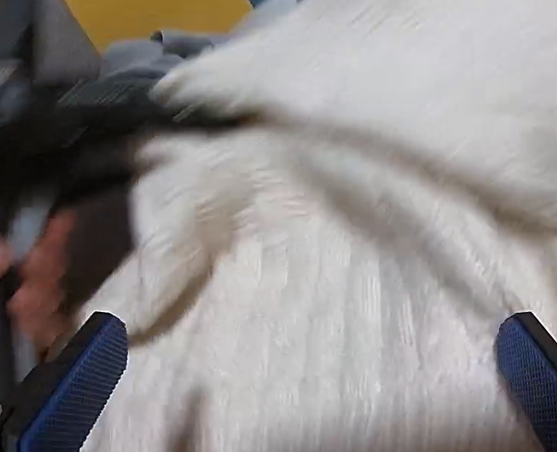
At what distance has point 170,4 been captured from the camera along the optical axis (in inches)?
38.39

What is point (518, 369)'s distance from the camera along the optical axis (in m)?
0.103

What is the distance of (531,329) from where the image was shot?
10.1 cm

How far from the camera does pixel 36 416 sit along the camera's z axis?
0.248 ft

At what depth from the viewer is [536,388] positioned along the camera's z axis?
0.092 meters

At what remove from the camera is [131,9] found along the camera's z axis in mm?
975

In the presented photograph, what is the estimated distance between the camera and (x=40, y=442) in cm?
7.3

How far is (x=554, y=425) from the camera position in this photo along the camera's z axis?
0.269 feet

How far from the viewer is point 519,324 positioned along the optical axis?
0.340ft
